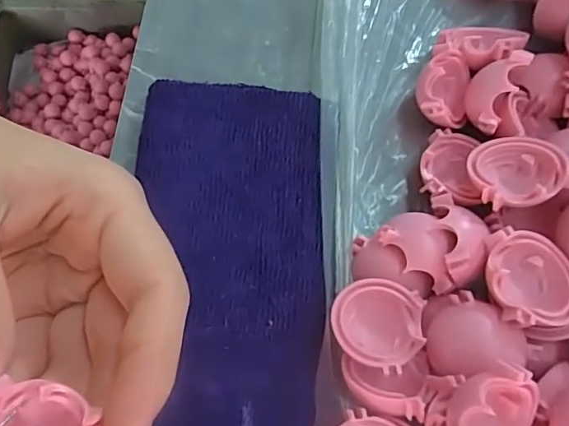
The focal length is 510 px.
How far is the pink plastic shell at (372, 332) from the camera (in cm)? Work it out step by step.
Endpoints: (330, 326), (421, 326)
Actual size ≈ 3.1 cm
Size in the image = 421 - 330 = 91 px
Depth = focal length · actual size / size in the image = 510 · 3.1 / 91 = 17.4 cm
